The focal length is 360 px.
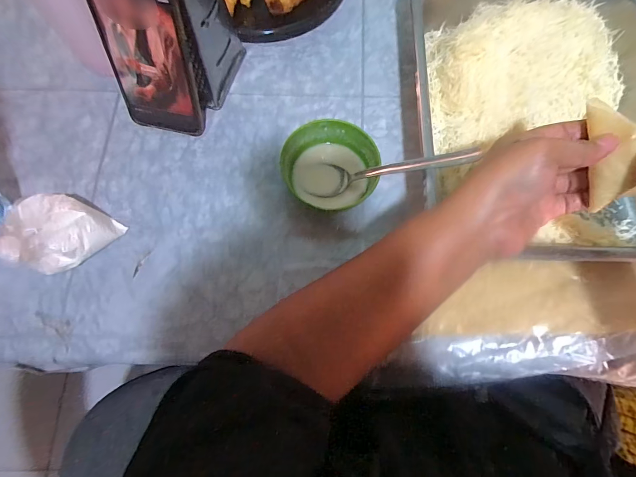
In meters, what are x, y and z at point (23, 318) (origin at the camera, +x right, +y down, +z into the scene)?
(-0.261, 0.070, 0.326)

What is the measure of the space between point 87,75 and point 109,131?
78mm

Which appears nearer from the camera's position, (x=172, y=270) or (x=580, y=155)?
(x=580, y=155)

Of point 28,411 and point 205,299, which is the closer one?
point 205,299

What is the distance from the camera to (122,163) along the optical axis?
0.381 m

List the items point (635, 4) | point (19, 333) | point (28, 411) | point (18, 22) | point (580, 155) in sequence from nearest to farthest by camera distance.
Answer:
point (580, 155)
point (19, 333)
point (635, 4)
point (18, 22)
point (28, 411)

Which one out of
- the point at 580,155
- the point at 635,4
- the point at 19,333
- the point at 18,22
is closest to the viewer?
the point at 580,155

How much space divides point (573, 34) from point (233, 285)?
446 millimetres

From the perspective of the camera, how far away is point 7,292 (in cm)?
33.5

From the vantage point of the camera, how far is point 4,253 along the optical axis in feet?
0.953

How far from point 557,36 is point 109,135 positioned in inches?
19.32

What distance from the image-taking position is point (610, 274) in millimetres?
329

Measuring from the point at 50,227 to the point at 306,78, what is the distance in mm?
297

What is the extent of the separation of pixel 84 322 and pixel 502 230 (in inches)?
14.07

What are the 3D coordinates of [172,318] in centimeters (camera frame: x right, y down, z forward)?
(-13.2, 7.3, 33.1)

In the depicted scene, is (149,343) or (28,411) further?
(28,411)

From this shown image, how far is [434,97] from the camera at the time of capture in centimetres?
38.8

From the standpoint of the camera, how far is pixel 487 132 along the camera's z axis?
359 millimetres

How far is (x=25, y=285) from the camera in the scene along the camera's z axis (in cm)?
33.2

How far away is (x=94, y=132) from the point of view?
0.388m

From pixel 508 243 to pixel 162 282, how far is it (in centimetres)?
29.6

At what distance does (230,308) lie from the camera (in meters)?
0.333

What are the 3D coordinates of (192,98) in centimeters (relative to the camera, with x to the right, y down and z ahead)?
(-12.3, -13.8, 35.8)
